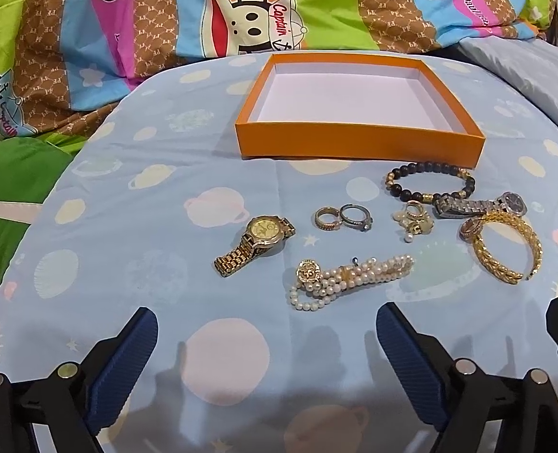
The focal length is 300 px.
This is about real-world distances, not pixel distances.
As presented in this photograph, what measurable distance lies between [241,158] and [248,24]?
1.329 feet

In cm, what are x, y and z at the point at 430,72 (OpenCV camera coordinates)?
(18.9, -18.9, 29.6)

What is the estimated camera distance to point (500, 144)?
239 millimetres

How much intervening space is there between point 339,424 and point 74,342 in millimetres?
160

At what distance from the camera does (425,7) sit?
1.524ft

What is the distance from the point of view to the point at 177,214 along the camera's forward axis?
0.208 meters

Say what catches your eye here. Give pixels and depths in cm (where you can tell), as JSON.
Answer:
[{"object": "gold watch", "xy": [258, 244], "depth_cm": 17.0}, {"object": "pearl bracelet", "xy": [349, 280]}, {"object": "empty orange box", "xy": [356, 143], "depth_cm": 21.9}, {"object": "silver watch", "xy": [481, 205], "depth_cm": 18.2}, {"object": "gold bangle", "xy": [507, 248]}, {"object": "small gold charm", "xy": [414, 220], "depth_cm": 18.3}]

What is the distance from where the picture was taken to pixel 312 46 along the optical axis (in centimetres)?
50.2

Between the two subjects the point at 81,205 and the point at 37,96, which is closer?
the point at 81,205

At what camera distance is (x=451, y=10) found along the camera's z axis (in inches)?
18.17

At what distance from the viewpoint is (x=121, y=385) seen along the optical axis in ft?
0.245

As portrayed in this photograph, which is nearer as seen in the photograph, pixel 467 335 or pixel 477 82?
pixel 467 335

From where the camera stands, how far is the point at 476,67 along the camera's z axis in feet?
1.342

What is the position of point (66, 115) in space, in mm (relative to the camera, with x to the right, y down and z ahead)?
(-445, -235, 472)

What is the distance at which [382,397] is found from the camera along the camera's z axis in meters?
0.117

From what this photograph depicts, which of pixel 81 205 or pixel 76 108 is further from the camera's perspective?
pixel 76 108

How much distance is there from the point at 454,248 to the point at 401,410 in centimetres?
10.5
